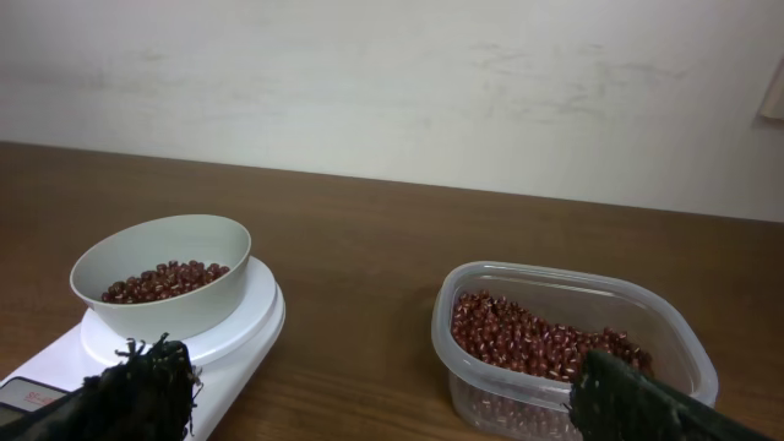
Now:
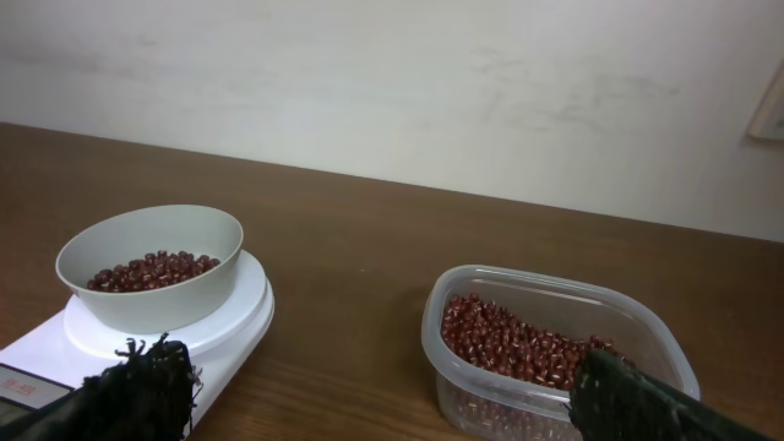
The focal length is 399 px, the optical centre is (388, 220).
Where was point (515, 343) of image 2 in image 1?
[527, 338]
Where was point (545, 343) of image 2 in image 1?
[558, 337]
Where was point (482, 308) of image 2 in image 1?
[492, 304]
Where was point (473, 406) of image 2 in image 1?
[486, 403]
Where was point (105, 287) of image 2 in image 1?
[119, 299]
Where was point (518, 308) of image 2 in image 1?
[529, 302]
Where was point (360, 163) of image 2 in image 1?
[366, 165]
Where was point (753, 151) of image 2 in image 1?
[766, 132]
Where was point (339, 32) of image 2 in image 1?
[339, 35]
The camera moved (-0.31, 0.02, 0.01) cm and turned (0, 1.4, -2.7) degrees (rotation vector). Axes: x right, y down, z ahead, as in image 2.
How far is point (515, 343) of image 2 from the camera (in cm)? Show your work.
Match in image 1: (527, 338)
Lens distortion: small
Without the rotation = (527, 338) rotated by (0, -1.4, 2.7) degrees = (511, 343)
Disparity in x = 511 - 515 = -4 px, too small to triangulate
Depth ≈ 28.6 cm
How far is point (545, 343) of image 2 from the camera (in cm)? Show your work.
Match in image 1: (558, 337)
Lens distortion: small
Without the rotation = (558, 337) rotated by (0, -1.4, 2.7) degrees = (541, 343)
Disparity in x = 541 - 545 = -4 px, too small to triangulate
Depth ≈ 29.7 cm
